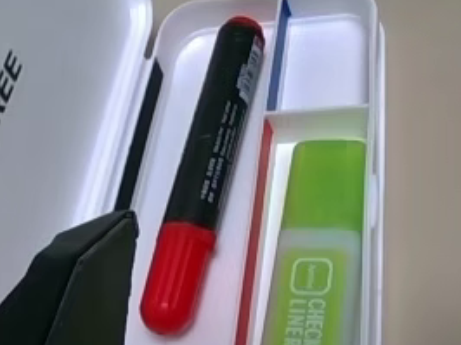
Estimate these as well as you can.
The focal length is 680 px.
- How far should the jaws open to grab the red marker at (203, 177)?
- 0.017 m.
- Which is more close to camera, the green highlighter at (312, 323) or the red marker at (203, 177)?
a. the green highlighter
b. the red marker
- a. the green highlighter
